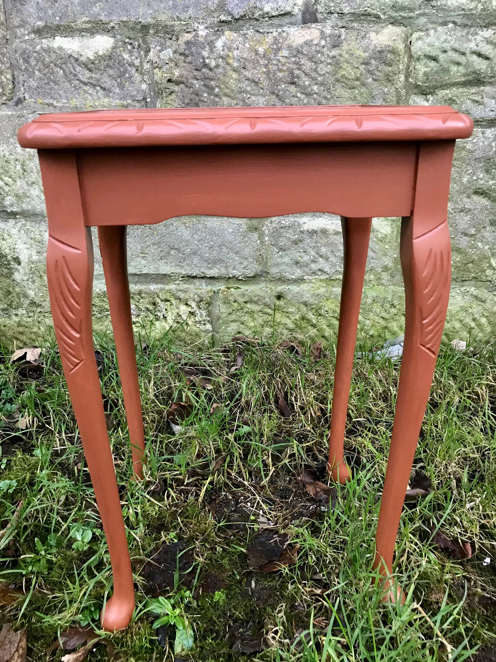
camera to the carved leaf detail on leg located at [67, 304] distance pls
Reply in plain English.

I'd say 56.1 centimetres.

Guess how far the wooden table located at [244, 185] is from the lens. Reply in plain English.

That's 53.8 centimetres.

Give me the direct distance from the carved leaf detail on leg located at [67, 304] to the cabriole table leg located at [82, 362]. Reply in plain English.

Estimated: 6.0 centimetres.

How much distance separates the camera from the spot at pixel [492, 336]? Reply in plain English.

Estimated at 118.4 centimetres.

